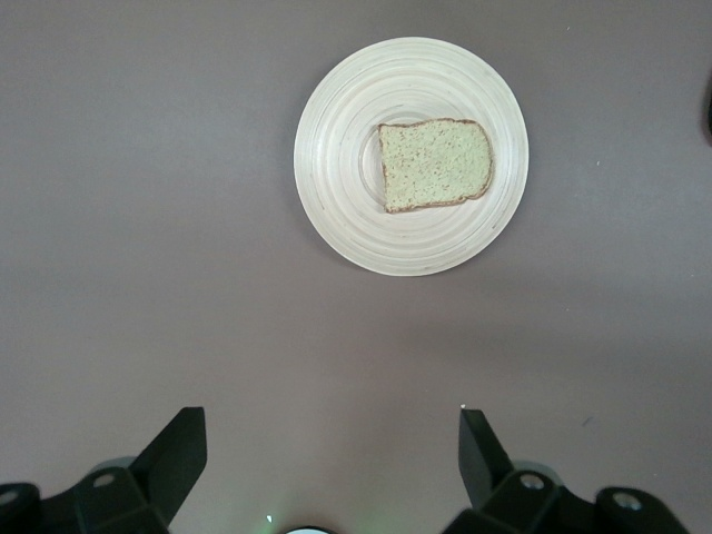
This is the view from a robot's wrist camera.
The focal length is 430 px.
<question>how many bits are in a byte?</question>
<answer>eight bits</answer>
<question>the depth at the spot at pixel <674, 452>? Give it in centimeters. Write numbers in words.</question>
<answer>sixty-five centimetres</answer>
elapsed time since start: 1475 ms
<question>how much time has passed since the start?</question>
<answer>1475 ms</answer>
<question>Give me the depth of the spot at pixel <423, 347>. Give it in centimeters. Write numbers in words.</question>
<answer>sixty-four centimetres</answer>
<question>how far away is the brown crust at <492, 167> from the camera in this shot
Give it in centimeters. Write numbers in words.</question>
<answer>fifty-six centimetres</answer>
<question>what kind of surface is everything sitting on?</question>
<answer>it's a plain, smooth grey surface.</answer>
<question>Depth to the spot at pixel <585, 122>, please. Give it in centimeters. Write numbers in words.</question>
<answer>fifty-eight centimetres</answer>
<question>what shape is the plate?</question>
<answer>round</answer>
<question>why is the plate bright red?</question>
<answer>the plate isn't red, it's a whitish cream color.</answer>
